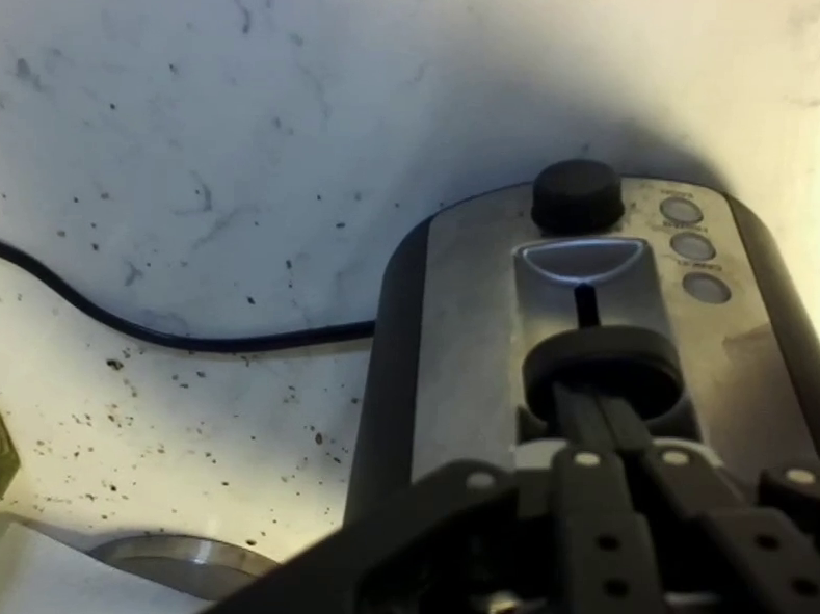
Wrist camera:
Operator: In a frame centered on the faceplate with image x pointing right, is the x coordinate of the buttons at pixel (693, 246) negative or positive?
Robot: positive
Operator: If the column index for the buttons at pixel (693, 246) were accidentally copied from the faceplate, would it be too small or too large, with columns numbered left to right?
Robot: too small
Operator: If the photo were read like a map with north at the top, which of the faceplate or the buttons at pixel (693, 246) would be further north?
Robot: the buttons
